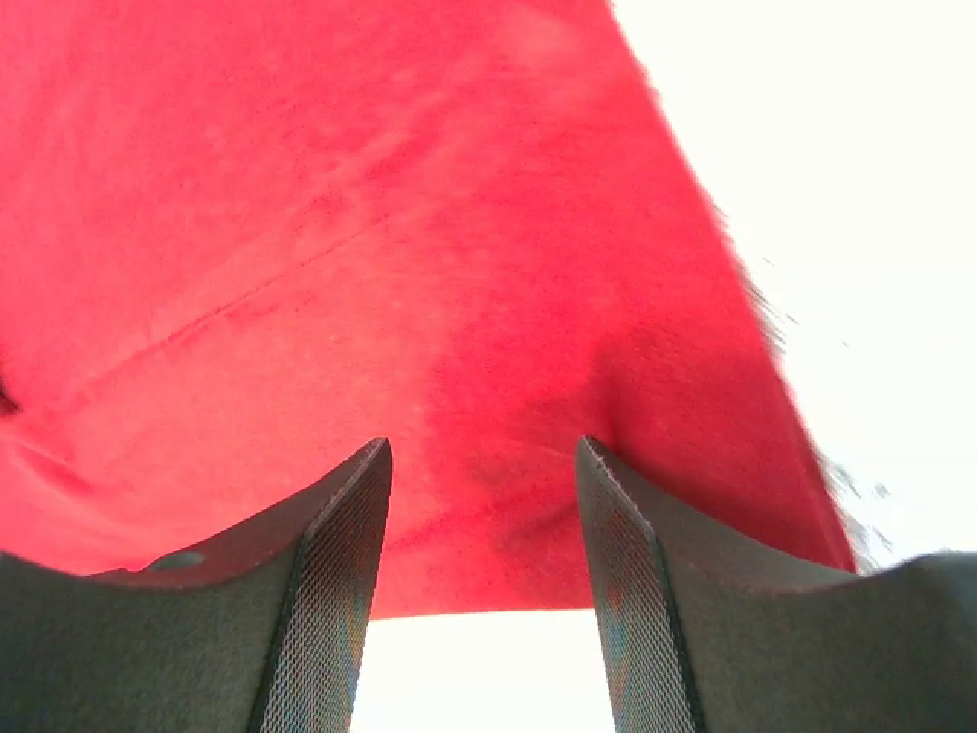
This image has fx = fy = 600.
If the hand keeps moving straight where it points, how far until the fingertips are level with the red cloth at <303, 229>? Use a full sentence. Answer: Moving straight along its axis, the tool tip reaches the level of the red cloth at <303, 229> after 2.6 in.
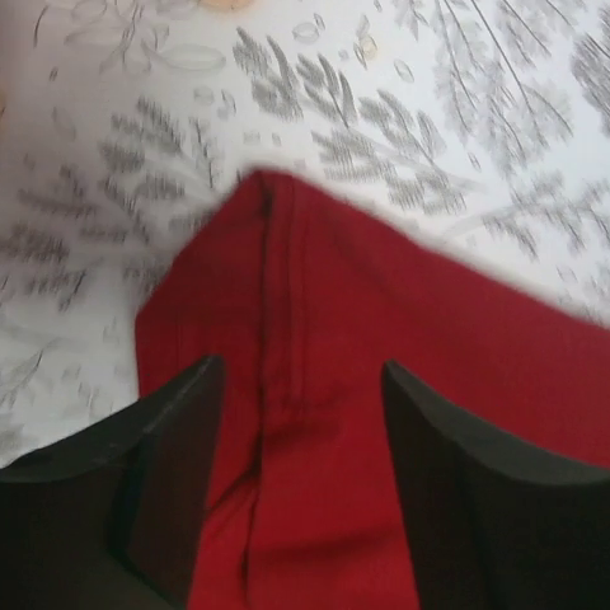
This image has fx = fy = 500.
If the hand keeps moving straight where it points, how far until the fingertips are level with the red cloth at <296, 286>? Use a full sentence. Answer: Moving straight along its axis, the tool tip reaches the level of the red cloth at <296, 286> after 1.9 in.
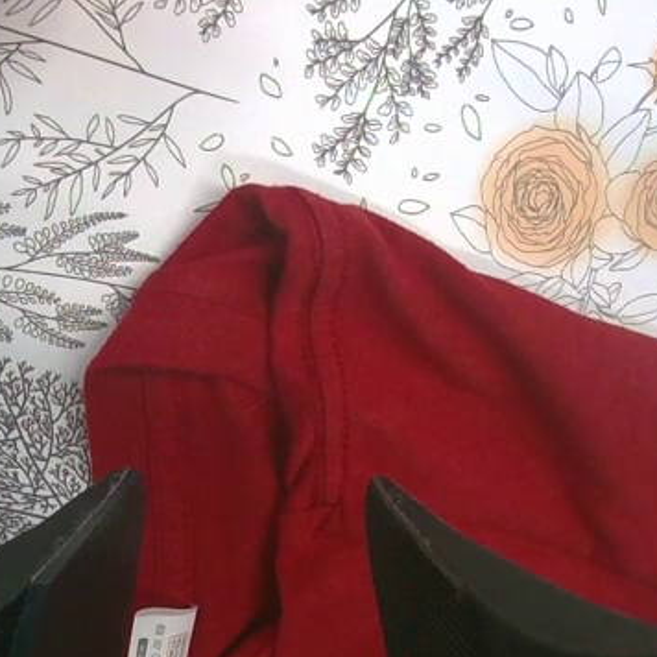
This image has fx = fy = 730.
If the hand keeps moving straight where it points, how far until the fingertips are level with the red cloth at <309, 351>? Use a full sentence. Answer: Moving straight along its axis, the tool tip reaches the level of the red cloth at <309, 351> after 1.9 in.
